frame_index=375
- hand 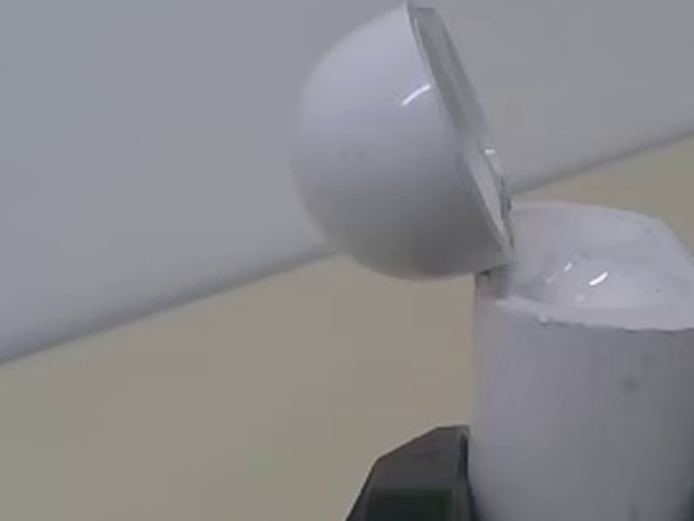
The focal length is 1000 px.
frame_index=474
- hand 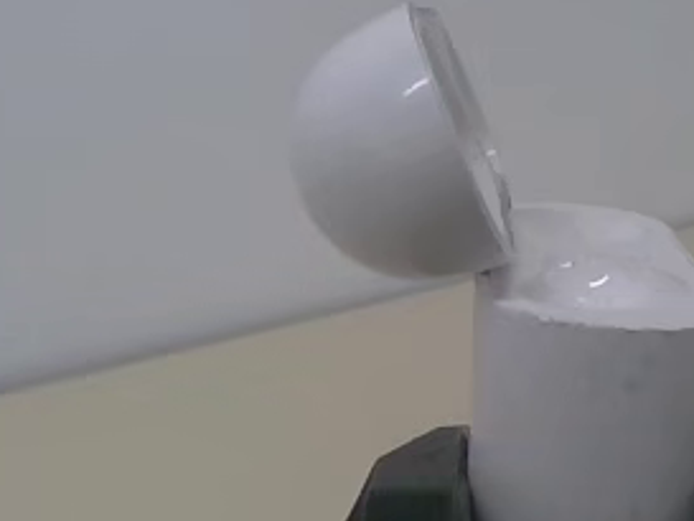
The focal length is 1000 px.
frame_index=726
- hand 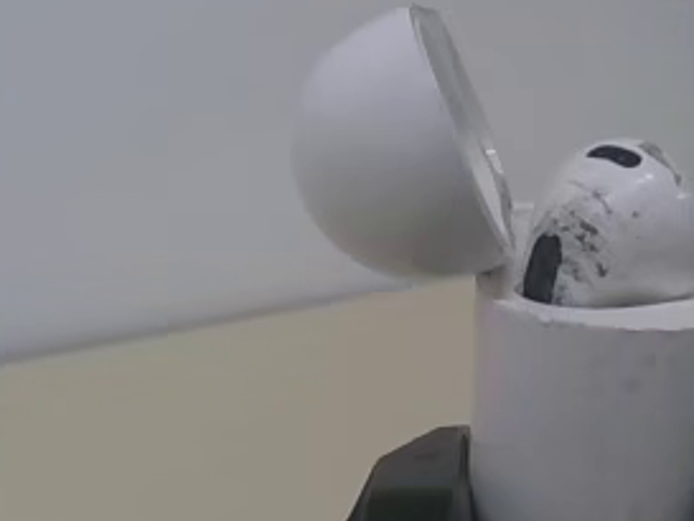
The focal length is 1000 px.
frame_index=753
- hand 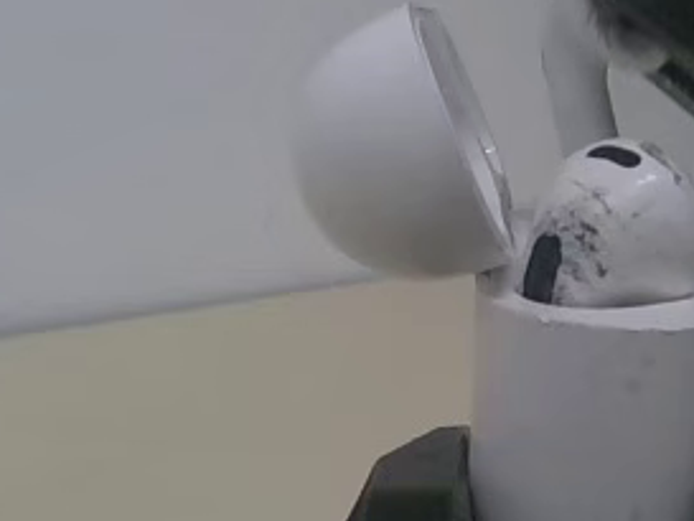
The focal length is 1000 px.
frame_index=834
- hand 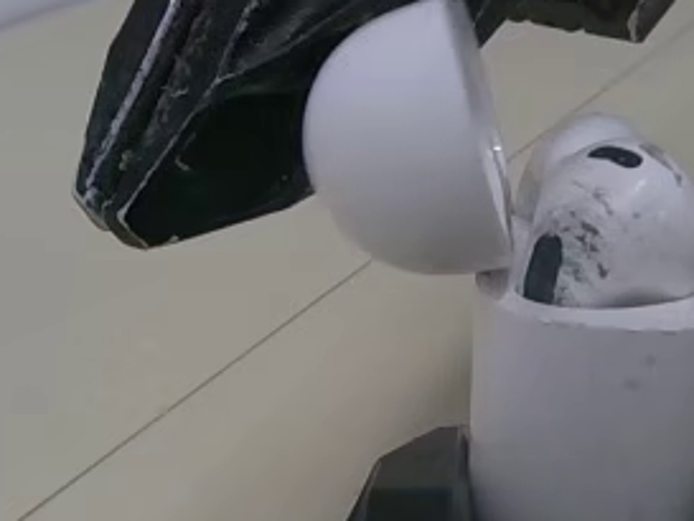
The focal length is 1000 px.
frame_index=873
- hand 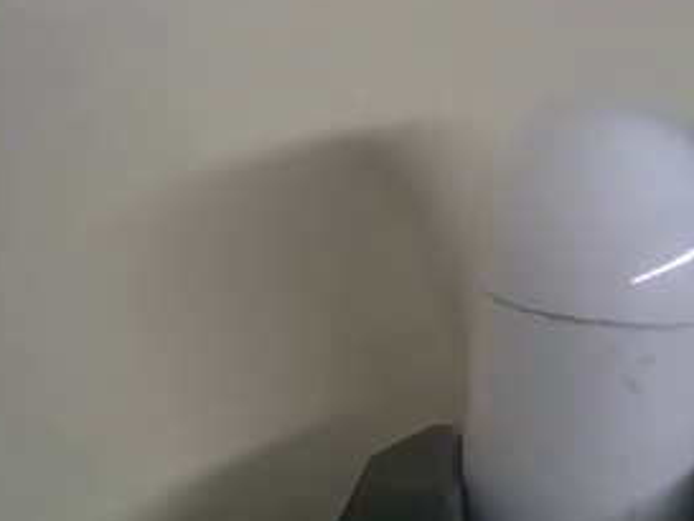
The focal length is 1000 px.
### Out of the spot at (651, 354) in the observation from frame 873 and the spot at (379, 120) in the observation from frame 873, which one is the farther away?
the spot at (379, 120) in the observation from frame 873

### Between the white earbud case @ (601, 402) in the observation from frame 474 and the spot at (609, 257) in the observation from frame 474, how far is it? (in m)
0.012 m

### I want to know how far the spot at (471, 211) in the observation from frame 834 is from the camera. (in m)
0.074 m

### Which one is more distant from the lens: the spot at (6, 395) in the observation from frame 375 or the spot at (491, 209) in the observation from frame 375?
the spot at (6, 395) in the observation from frame 375

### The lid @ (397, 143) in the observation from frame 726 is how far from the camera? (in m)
0.070 m

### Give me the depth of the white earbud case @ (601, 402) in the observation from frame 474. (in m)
0.073 m

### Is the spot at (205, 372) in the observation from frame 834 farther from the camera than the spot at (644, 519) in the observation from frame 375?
yes

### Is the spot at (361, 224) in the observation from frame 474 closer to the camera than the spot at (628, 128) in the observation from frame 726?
yes

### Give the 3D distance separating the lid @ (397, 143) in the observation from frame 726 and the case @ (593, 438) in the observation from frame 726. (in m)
0.026 m

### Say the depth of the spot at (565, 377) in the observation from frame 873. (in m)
0.074 m

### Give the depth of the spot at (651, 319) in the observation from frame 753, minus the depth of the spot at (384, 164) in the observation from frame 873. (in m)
-0.044 m

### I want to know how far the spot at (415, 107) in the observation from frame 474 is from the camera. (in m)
0.072 m

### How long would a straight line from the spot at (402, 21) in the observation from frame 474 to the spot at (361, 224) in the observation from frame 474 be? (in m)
0.015 m

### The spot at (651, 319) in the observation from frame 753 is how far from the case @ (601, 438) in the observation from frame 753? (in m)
0.010 m

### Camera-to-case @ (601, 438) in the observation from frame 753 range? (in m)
0.073 m

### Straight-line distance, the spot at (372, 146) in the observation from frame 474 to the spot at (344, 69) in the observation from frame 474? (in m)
0.007 m

